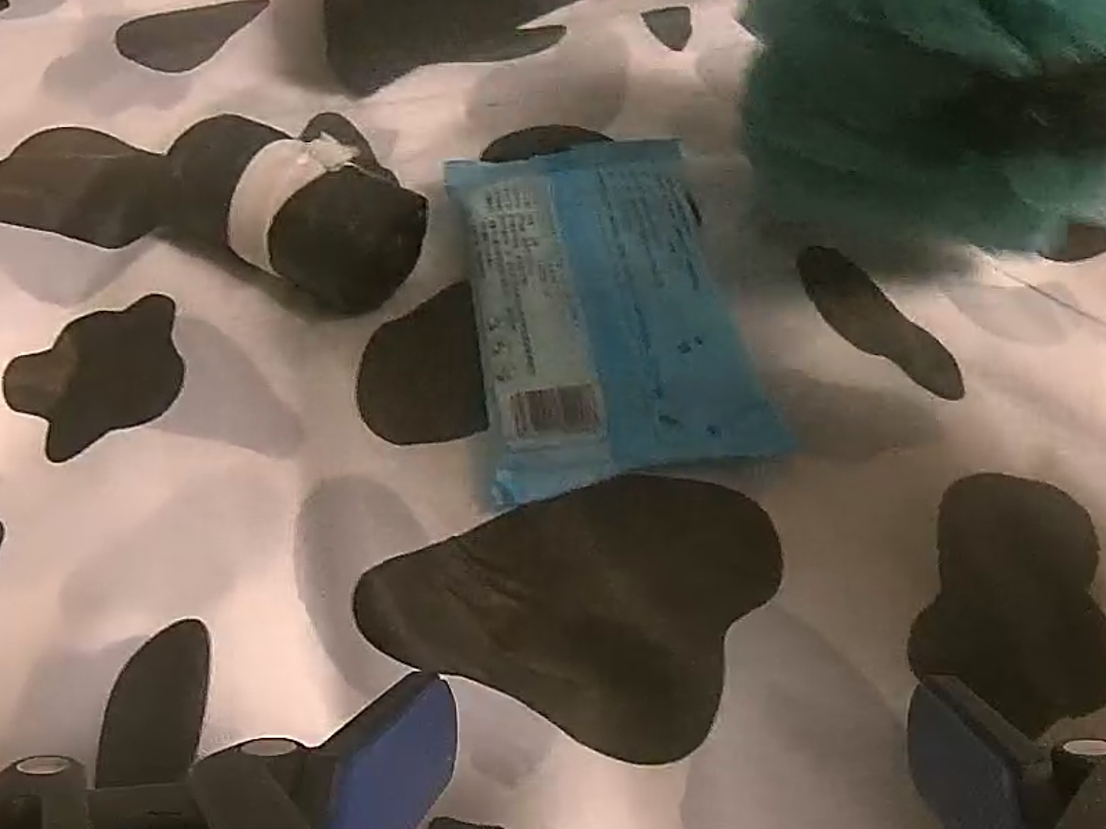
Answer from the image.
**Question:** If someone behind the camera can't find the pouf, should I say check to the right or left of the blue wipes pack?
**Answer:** right

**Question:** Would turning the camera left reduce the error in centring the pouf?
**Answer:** no

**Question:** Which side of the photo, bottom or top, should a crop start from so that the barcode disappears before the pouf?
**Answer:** bottom

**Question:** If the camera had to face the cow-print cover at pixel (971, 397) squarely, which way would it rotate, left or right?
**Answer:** right

